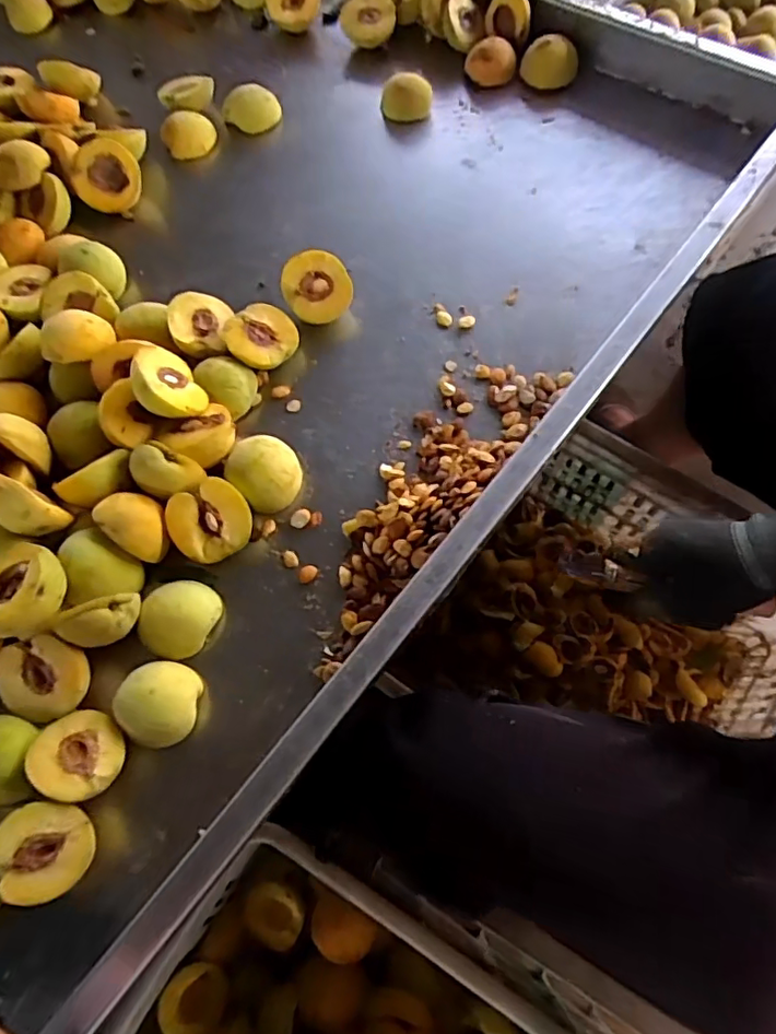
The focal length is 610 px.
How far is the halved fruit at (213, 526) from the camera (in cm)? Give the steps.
Opposite edges: (172, 544), (245, 500)
Real size ~ 6.6 cm
Apparent size = sqrt((245 - 172)**2 + (544 - 500)**2) = 85 px
Distance from the camera = focal length * real size / apparent size = 610 * 6.6 / 85 = 47.4 cm
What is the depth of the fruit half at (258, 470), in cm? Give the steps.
Opposite edges: (264, 434), (264, 515)
Real size ~ 6.5 cm
Apparent size = 515 - 434 = 81 px
Distance from the camera = focal length * real size / apparent size = 610 * 6.5 / 81 = 49.0 cm
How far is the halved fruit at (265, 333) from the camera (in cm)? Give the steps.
Opposite edges: (221, 337), (299, 337)
Real size ~ 6.8 cm
Apparent size = 299 - 221 = 78 px
Distance from the camera = focal length * real size / apparent size = 610 * 6.8 / 78 = 53.2 cm
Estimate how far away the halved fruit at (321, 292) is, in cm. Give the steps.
Opposite edges: (317, 249), (317, 326)
Real size ~ 6.9 cm
Apparent size = 326 - 249 = 77 px
Distance from the camera = focal length * real size / apparent size = 610 * 6.9 / 77 = 54.7 cm
